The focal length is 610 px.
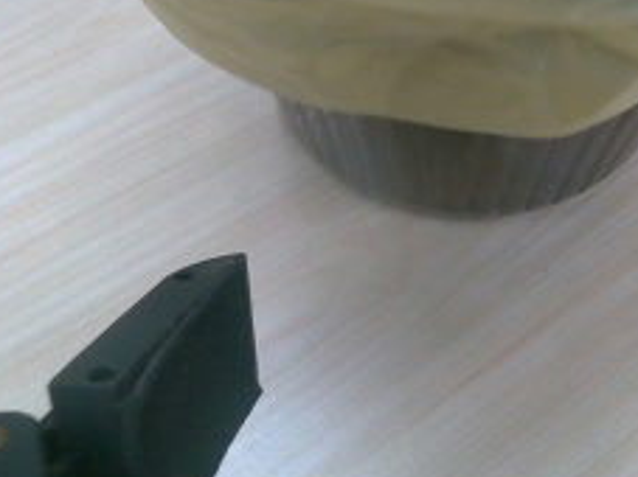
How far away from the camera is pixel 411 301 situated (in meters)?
0.221

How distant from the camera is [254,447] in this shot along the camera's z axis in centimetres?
20.9

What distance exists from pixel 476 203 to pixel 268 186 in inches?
3.27

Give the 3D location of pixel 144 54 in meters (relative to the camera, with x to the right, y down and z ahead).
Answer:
(-0.075, -0.081, 0.288)

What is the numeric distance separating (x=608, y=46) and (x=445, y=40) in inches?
1.35

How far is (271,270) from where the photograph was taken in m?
0.235

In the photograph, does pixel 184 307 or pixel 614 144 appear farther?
pixel 614 144

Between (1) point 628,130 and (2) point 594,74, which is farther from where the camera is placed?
(1) point 628,130

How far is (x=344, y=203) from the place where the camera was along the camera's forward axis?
0.242 m

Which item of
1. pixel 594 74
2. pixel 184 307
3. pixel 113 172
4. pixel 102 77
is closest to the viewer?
pixel 184 307

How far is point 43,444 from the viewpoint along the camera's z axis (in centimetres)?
7.0

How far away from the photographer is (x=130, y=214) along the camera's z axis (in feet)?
0.834

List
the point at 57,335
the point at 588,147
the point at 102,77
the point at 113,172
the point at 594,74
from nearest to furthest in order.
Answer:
the point at 594,74
the point at 588,147
the point at 57,335
the point at 113,172
the point at 102,77

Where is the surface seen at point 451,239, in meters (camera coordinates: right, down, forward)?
(0.051, 0.001, 0.229)

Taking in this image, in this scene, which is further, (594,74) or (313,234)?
(313,234)

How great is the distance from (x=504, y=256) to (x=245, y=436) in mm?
112

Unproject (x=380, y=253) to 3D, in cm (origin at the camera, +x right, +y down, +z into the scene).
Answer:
(2.4, 0.6, 23.1)

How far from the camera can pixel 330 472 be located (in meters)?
0.201

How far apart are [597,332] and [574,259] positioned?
0.029 metres

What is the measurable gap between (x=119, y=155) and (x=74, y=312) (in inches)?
2.64

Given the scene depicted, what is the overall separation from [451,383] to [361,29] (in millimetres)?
127

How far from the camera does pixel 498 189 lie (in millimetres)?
211

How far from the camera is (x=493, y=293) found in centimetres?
21.7
